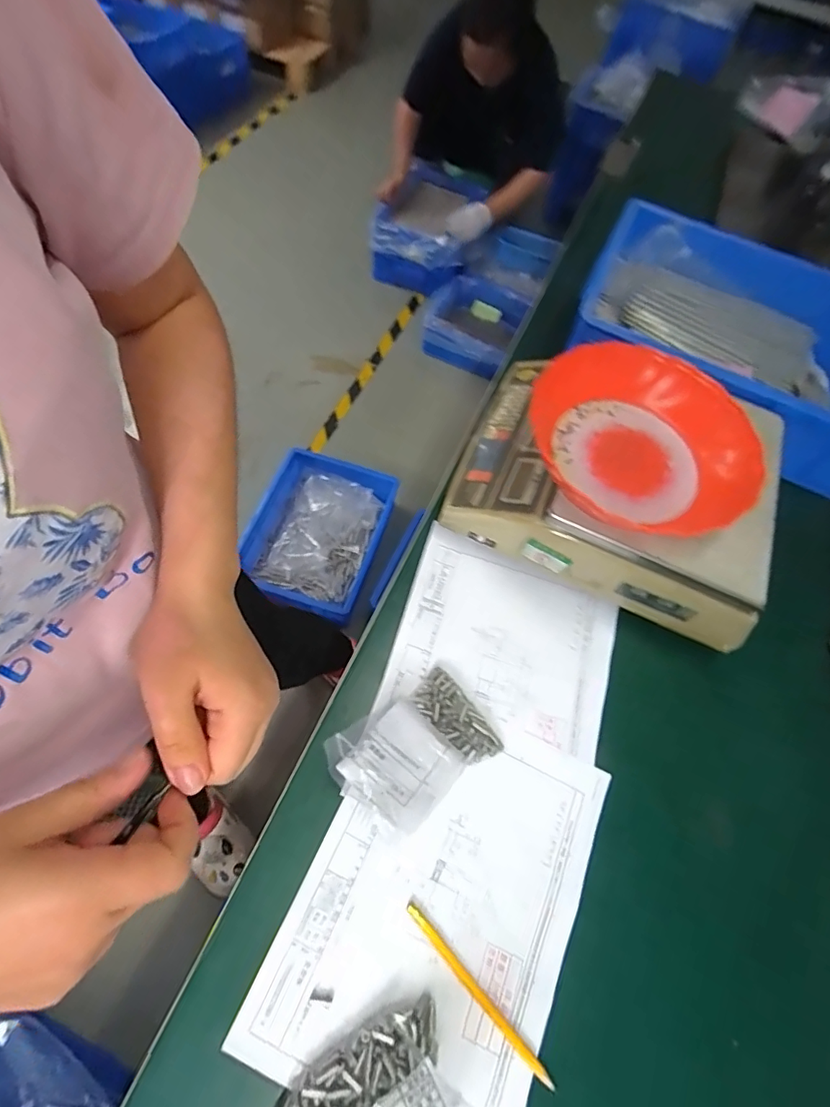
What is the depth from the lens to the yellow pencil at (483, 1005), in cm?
39.7
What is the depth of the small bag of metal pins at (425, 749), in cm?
45.4
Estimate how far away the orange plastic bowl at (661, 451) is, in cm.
49.8
